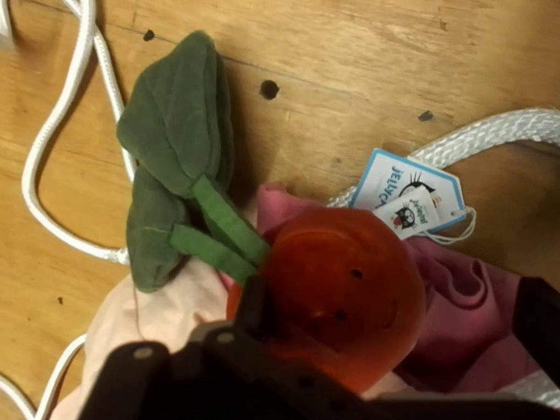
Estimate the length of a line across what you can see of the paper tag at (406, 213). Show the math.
True span ≈ 1.8 cm
Edge pixels: (398, 197), (416, 233)
Apparent span = sqrt((416 - 398)^2 + (233 - 197)^2) = 40 px
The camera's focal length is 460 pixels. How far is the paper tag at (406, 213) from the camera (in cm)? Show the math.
Depth = focal length * true span / apparent span = 460 * 1.8 / 40 = 20.7 cm
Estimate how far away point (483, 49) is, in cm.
20.4
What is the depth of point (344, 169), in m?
0.23
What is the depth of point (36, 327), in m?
0.29
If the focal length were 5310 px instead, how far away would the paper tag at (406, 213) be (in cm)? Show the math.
Depth = focal length * true span / apparent span = 5310 * 1.8 / 40 = 238.9 cm
